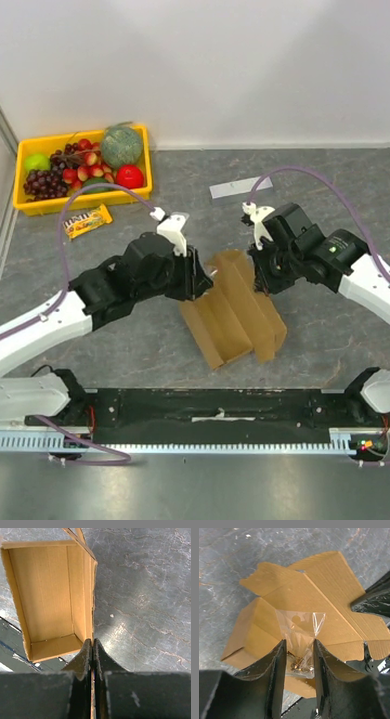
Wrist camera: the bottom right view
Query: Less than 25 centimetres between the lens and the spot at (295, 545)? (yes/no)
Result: no
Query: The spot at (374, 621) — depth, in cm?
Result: 21.4 centimetres or so.
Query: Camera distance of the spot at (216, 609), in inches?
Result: Close to 11.1 inches.
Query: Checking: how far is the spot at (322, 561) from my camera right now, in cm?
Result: I'd estimate 15.8 centimetres.
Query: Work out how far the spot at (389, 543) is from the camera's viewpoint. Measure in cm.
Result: I'd say 49.9 centimetres.
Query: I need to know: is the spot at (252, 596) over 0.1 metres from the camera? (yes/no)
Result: yes
